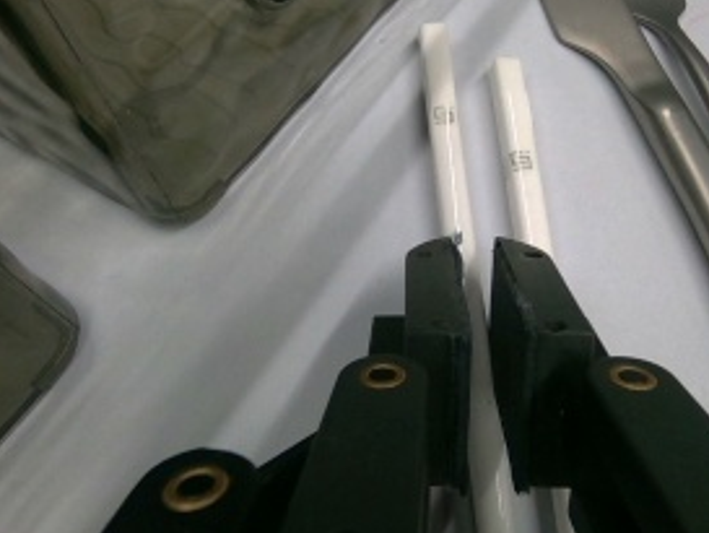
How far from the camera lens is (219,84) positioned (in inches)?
4.26

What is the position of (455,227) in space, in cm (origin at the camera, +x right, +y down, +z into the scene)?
(1.9, -0.7, 10.6)

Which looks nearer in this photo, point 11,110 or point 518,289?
point 518,289

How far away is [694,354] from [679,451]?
0.064 metres

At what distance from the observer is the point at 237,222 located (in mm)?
126

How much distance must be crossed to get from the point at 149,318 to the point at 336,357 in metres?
0.038

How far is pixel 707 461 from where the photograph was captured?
0.051m

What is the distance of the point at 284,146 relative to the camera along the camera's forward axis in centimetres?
13.4

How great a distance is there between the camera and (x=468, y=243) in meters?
0.103

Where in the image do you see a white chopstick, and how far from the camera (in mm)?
(447,136), 130 mm

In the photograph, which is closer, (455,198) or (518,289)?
(518,289)

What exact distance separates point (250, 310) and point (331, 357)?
0.019 meters

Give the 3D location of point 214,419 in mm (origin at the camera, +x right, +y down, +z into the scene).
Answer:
(-25, 28, 108)

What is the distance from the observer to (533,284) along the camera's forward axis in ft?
0.264

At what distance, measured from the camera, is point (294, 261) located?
121mm

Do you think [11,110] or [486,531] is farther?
[11,110]

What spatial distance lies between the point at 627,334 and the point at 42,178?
13.1 cm

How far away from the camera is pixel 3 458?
4.23 inches
